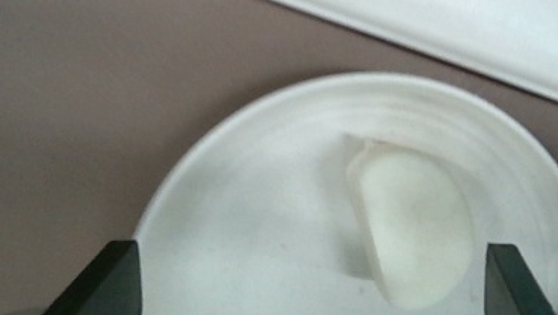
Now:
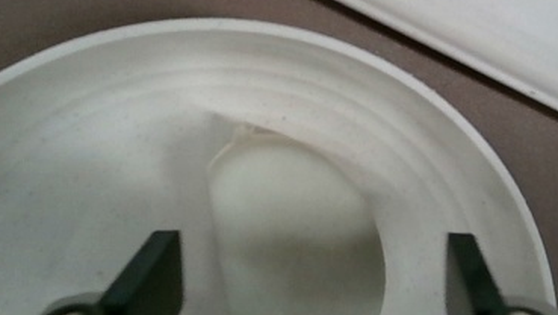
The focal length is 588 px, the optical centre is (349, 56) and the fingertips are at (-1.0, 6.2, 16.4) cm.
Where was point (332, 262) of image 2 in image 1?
[439, 222]
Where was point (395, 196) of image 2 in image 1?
[471, 177]
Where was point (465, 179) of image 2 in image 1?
[519, 162]
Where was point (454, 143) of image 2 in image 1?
[510, 138]
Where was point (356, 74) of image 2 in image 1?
[438, 99]
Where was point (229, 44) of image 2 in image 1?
[356, 90]
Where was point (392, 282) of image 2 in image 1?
[478, 236]
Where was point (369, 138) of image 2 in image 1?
[451, 140]
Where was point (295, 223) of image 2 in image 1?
[414, 199]
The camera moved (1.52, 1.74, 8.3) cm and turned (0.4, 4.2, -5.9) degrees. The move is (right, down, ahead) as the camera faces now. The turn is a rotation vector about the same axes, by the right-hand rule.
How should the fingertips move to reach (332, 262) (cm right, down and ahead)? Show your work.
Same point in image 1: (439, 222)
Lens distortion: small
Corrected for the turn = (439, 222) rotated by (-0.4, -4.2, 5.9) degrees = (378, 231)
Parallax in x = 378 - 332 = 46 px
Pixels from centre = 378 - 349 = 29 px
Depth = (focal length * move right - pixels from centre * move ahead) / parallax = (588 * 1.52 - 29 * 8.3) / 46 = (893.76 - 240.7) / 46 = 653.06 / 46 = 14.2 cm
Right of the camera = (x - centre x) * depth / focal length = (332 - 349) * 14.2 / 588 = -0.4 cm
Down from the camera = (y - centre y) * depth / focal length = (262 - 56) * 14.2 / 588 = 5.0 cm
Offset = (right, down, depth) - fingertips = (-0.4, 5.0, 14.2) - (-1.0, 6.2, 16.4) = (0.6, -1.2, -2.2) cm
If I closed now, would that point be between the fingertips? maybe
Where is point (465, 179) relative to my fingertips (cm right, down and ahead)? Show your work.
Same point in image 1: (519, 162)
Lens distortion: small
Corrected for the turn = (519, 162) rotated by (-0.4, -4.2, 5.9) degrees = (462, 179)
Parallax in x = 462 - 465 = -3 px, too small to triangulate
Depth by eye ~ 16.8 cm
Right of the camera = (x - centre x) * depth / focal length = (465 - 349) * 16.8 / 588 = 3.3 cm
Down from the camera = (y - centre y) * depth / focal length = (179 - 56) * 16.8 / 588 = 3.5 cm
Offset = (right, down, depth) - fingertips = (3.3, 3.5, 16.8) - (-1.0, 6.2, 16.4) = (4.3, -2.7, 0.4) cm
If I closed now, would that point be between the fingertips? no
